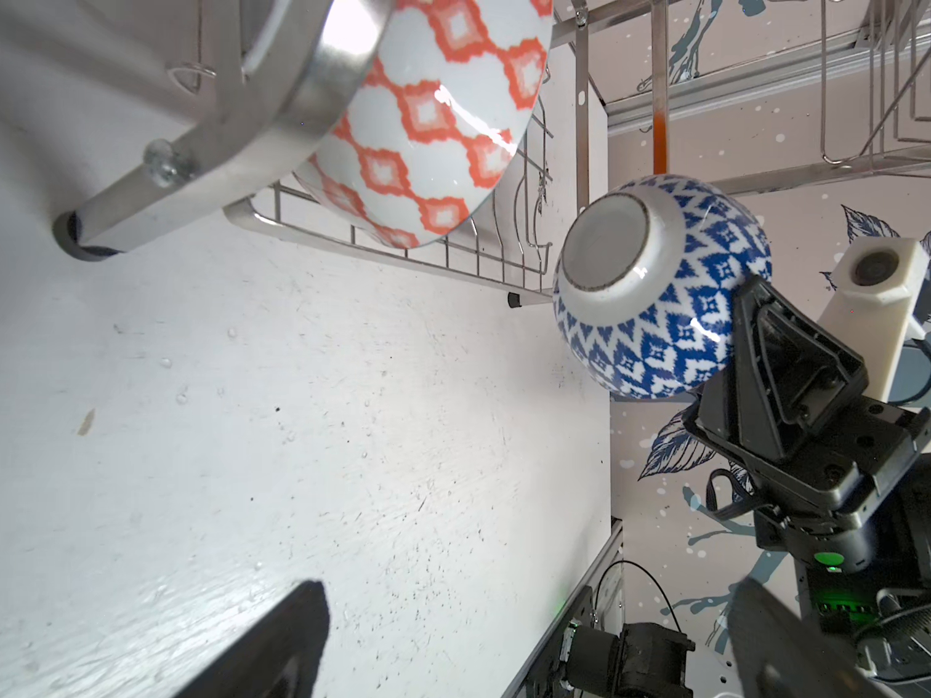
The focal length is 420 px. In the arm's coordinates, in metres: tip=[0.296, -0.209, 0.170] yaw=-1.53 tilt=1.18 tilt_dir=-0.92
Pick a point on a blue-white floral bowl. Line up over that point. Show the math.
Blue-white floral bowl: pixel (665, 244)
Where the gripper would land: (159, 518)
Gap right in the picture ≈ 0.098 m
Gap up in the picture ≈ 0.106 m
Picture right, in the arm's axes = (cos(yaw), sin(yaw)) = (cos(-1.53), sin(-1.53)) = (0.041, -0.999)
Picture up, in the arm's axes = (-sin(yaw), cos(yaw)) = (0.999, 0.041)
Move = gap right * picture right + gap up * picture up = 0.098 * (0.041, -0.999) + 0.106 * (0.999, 0.041) = (0.110, -0.094) m
New position = tip + move = (0.296, -0.209) + (0.110, -0.094) = (0.406, -0.303) m
Length of the move = sqrt(0.110^2 + (-0.094)^2) = 0.145 m
Lined up already (within 0.02 m)? 0.145 >= 0.02, so no
